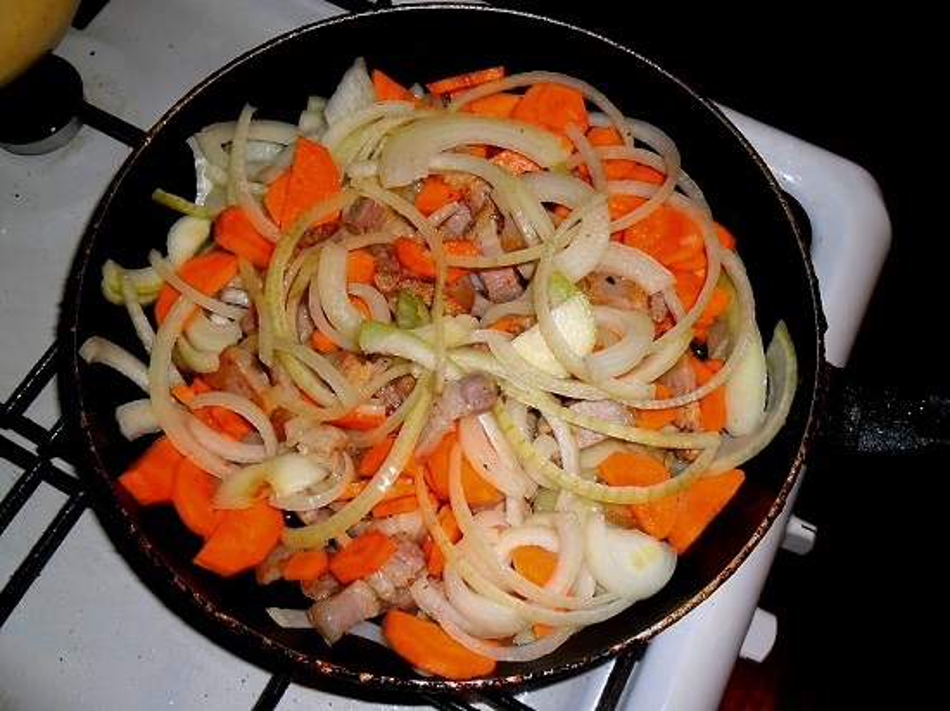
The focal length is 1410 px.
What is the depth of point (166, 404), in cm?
48.9
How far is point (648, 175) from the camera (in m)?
0.520
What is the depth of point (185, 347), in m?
0.505
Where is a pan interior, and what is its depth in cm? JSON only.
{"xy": [425, 62], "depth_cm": 53.6}
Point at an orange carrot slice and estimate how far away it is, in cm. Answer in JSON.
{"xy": [643, 477], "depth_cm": 48.2}
